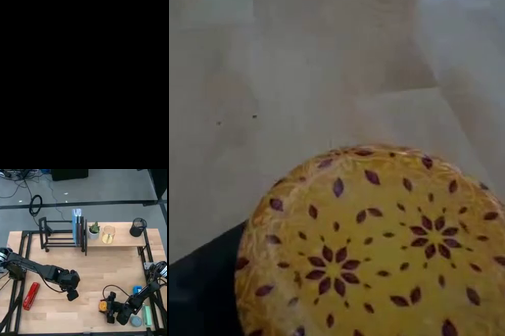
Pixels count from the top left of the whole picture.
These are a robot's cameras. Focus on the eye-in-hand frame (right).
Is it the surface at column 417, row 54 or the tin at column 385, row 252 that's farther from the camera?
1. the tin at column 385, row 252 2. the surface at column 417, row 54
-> 2
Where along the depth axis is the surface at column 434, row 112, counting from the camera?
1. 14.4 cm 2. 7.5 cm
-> 1
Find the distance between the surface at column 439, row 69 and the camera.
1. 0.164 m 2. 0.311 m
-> 1
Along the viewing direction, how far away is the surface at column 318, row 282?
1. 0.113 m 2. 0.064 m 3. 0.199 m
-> 2
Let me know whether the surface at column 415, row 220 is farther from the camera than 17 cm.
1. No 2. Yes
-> 1
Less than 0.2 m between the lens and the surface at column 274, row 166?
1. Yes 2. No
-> 1
